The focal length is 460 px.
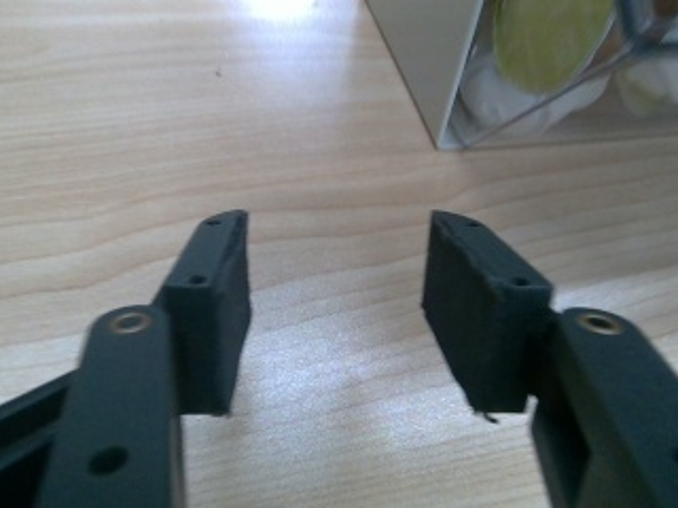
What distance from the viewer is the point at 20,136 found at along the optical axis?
0.557 ft

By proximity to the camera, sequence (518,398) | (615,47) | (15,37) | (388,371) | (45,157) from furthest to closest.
(15,37)
(45,157)
(388,371)
(615,47)
(518,398)

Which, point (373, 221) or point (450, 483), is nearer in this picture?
point (450, 483)

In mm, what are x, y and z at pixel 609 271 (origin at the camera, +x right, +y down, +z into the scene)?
(101, 7, 178)

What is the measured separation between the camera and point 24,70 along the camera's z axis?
0.188 m

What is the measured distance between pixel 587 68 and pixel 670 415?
0.333ft

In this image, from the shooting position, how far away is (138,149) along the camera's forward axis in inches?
6.88

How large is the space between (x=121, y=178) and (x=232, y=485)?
11.4cm

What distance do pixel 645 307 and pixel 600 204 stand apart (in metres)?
0.047

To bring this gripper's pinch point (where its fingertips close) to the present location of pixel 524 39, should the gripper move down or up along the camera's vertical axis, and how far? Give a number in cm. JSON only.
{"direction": "up", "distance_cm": 7.0}

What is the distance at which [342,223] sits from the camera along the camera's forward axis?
17.1 centimetres

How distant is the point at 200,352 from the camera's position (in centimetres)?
7.9

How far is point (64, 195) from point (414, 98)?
0.492 feet

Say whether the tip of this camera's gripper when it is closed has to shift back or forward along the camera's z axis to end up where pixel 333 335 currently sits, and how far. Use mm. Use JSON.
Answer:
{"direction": "forward", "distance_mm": 35}

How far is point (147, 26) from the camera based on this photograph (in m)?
0.214

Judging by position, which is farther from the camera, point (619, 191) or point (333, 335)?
point (619, 191)

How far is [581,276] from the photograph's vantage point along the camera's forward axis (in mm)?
175

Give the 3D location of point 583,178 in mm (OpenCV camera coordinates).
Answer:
(104, -32, 203)

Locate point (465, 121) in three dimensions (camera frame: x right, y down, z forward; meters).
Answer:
(0.050, -0.053, 0.189)

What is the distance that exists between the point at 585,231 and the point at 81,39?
0.234m

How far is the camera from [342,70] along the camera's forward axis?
21.7 centimetres

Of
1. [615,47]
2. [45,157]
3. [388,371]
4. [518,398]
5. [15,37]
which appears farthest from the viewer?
[15,37]

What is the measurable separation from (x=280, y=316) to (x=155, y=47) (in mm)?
146

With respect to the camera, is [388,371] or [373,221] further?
[373,221]

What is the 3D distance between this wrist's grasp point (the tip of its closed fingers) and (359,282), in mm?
48

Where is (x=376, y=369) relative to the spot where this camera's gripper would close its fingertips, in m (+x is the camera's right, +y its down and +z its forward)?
(0.009, 0.034, 0.031)

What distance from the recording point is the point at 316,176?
18.1 cm
